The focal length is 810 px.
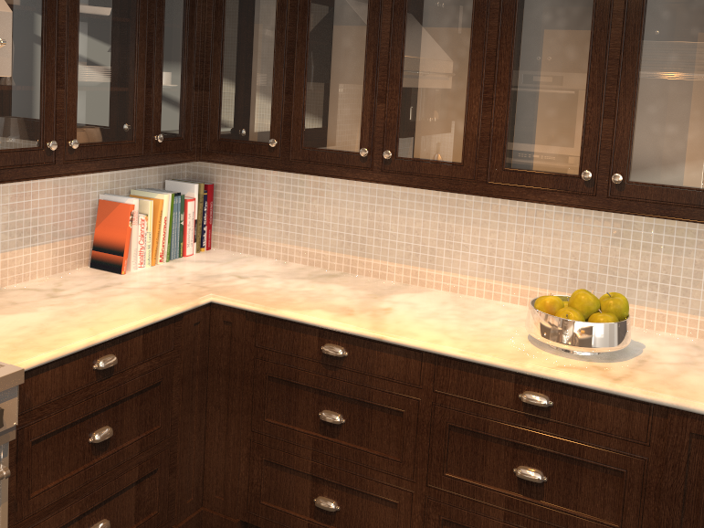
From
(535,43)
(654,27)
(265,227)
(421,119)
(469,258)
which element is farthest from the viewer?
(265,227)

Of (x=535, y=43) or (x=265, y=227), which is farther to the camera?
(x=265, y=227)

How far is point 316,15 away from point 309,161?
1.79ft

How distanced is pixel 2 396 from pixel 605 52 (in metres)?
2.00

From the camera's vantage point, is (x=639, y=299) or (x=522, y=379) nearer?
(x=522, y=379)

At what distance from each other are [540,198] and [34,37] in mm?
1691

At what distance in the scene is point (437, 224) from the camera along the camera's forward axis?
315cm

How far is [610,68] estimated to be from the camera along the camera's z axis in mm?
2483

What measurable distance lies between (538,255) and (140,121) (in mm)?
1537

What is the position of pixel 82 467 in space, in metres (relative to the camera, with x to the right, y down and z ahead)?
(-0.82, 0.61, 2.51)

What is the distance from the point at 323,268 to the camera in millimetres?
3418

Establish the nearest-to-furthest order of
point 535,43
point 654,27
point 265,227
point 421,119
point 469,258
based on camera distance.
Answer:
point 654,27, point 535,43, point 421,119, point 469,258, point 265,227

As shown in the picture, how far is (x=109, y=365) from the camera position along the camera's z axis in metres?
2.49

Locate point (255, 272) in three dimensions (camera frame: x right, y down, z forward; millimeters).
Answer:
(-392, 34, 3275)

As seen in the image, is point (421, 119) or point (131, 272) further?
point (131, 272)

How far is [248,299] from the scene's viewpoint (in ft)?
9.53

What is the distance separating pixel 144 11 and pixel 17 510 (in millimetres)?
1672

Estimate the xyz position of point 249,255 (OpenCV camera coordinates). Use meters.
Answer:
(-0.45, -0.04, 3.57)

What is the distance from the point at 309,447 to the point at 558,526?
835mm

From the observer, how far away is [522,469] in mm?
2528

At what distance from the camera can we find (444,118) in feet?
9.03

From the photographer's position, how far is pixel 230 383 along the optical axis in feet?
9.73

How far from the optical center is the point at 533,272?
119 inches
